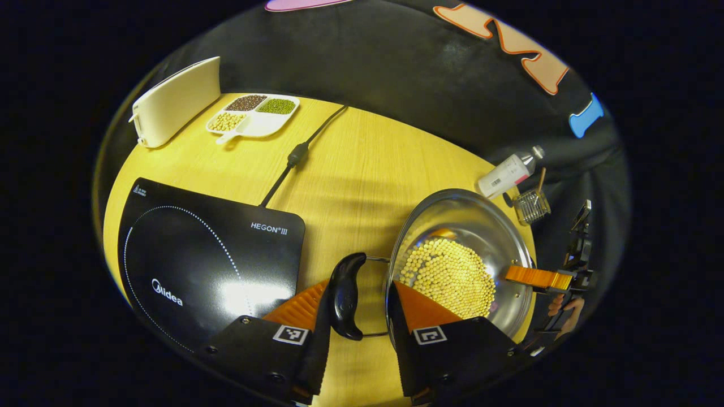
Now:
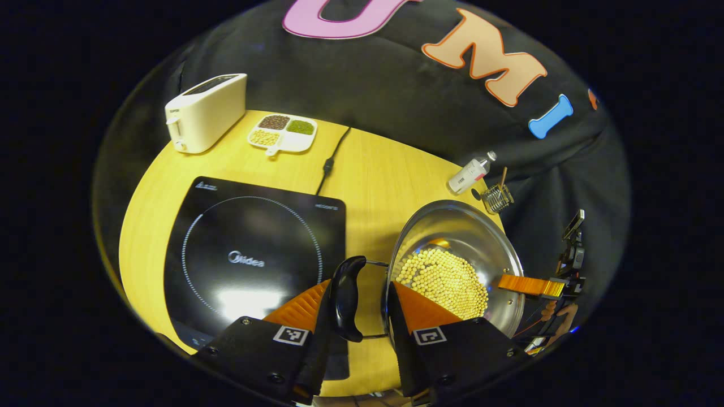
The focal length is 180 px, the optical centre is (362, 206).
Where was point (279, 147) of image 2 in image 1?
[239, 132]
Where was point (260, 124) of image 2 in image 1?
[228, 107]
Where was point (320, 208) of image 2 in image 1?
[256, 230]
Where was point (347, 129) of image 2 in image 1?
[341, 107]
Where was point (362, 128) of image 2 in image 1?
[361, 107]
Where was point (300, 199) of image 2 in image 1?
[226, 212]
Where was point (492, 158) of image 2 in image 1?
[539, 155]
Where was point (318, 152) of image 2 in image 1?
[293, 136]
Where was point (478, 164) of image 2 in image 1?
[521, 162]
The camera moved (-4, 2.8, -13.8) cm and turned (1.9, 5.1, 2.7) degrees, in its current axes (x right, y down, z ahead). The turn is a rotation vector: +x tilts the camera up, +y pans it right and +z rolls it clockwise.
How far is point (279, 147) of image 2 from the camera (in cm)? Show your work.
In image 1: (239, 132)
Lens distortion: too large to triangulate
Depth by eye ≈ 33.8 cm
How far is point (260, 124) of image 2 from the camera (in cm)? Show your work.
In image 1: (228, 107)
Lens distortion: too large to triangulate
Depth by eye ≈ 34.9 cm
